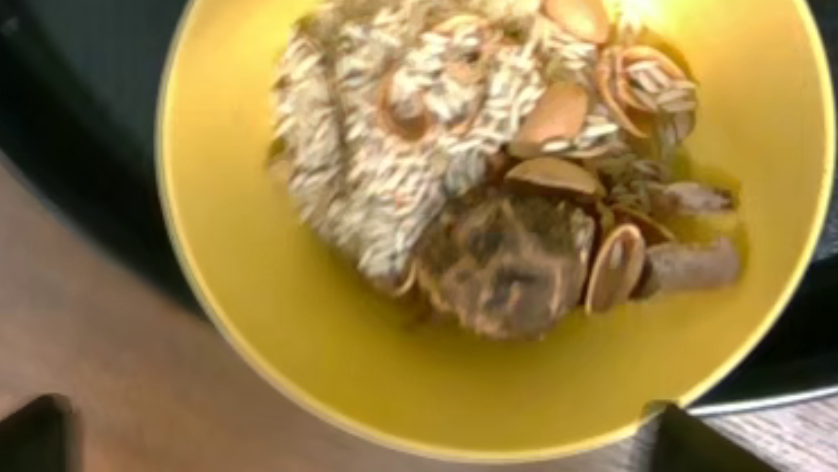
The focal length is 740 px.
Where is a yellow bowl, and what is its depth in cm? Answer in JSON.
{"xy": [441, 394], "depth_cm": 15.9}
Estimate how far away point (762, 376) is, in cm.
16.7
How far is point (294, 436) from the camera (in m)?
0.215
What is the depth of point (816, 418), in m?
0.185
